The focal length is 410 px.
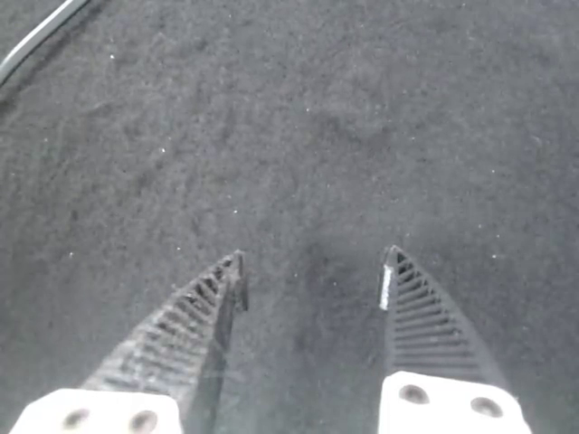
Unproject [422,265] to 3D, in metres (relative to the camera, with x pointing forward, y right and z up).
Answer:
(0.148, 0.050, -0.020)

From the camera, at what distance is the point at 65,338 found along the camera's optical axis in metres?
0.152

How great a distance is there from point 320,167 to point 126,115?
81 millimetres

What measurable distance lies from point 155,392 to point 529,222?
137mm

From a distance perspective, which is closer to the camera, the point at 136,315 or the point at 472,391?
the point at 472,391

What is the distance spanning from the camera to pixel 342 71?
6.43 inches

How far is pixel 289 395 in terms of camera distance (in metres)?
0.144

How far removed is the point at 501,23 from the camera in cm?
16.3

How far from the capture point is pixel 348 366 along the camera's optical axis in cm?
14.4

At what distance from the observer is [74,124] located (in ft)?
0.545

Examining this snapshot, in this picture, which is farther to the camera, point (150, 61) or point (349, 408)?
point (150, 61)

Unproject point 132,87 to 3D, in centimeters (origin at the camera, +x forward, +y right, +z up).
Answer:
(16.7, -6.2, 5.0)

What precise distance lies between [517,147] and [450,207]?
1.35 inches

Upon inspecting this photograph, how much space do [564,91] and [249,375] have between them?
0.158m

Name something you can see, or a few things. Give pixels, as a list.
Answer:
- light cord (36, 37)

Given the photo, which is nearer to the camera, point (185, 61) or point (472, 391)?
point (472, 391)

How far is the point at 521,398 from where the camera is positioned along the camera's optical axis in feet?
0.455

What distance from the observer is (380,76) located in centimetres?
16.2
